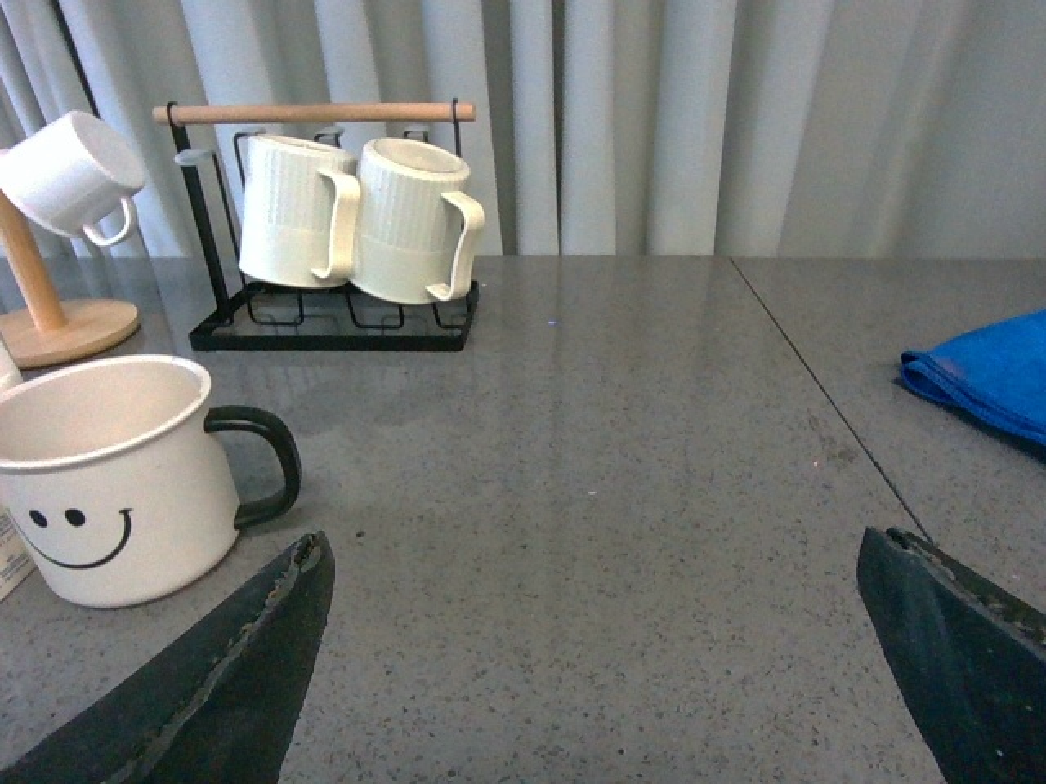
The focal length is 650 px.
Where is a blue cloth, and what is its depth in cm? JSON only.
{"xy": [989, 371], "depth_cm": 42.3}
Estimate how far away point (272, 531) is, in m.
0.34
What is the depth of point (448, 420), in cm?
43.0
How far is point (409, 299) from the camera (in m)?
0.48
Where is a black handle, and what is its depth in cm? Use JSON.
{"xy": [223, 417], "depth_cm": 29.1}
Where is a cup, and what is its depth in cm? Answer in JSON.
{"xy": [118, 490], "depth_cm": 26.1}
